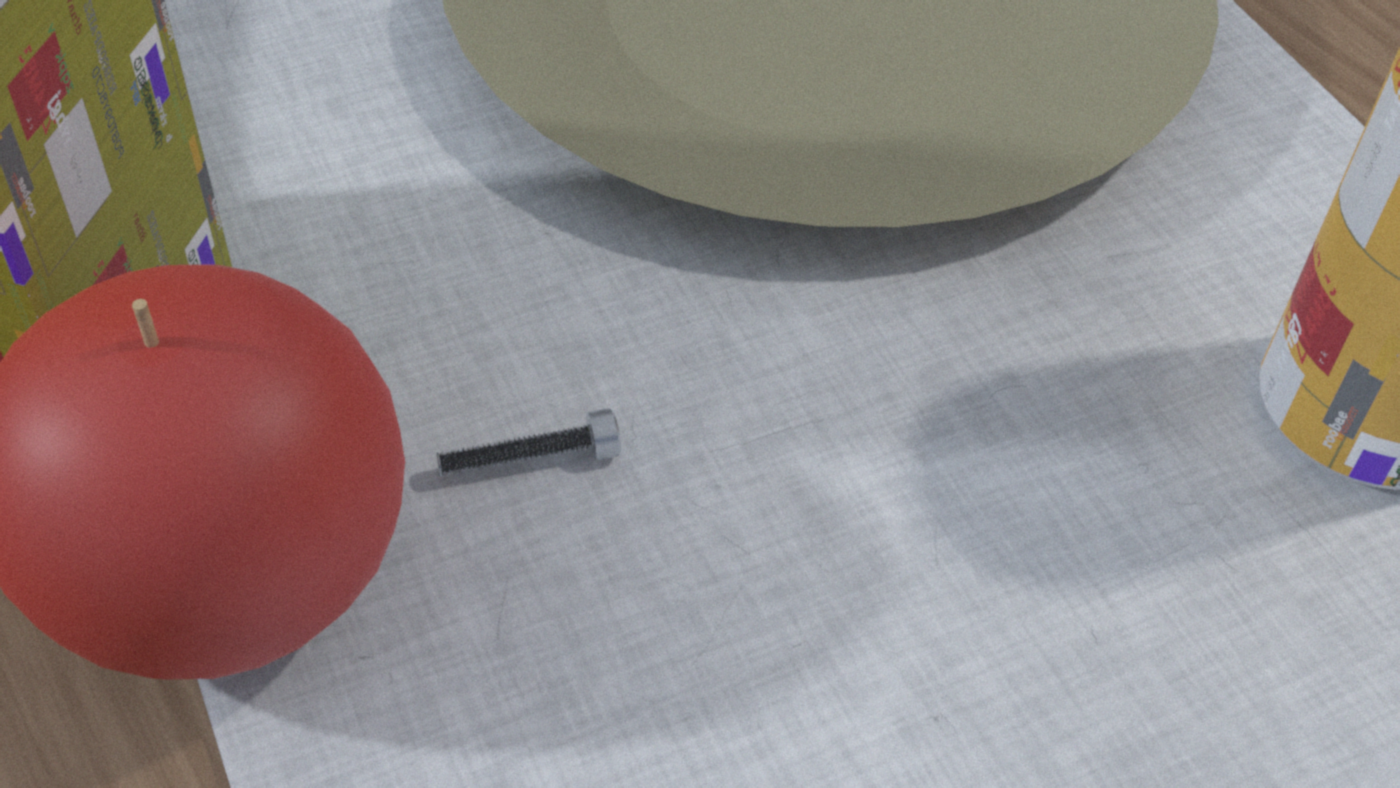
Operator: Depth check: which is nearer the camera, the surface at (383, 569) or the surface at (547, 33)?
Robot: The nearer one is the surface at (383, 569).
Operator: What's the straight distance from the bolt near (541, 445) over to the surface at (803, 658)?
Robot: About 8 centimeters apart.
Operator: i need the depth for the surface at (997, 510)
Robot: The surface at (997, 510) sits about 39 centimeters away.
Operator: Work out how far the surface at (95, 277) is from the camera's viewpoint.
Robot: About 36 centimeters.
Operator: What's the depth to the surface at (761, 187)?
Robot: 43 centimeters from the camera.
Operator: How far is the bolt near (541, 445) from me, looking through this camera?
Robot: 38 centimeters, roughly.
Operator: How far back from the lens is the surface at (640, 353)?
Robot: Close to 41 centimeters.
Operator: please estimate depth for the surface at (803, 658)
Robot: I'd say 36 centimeters.
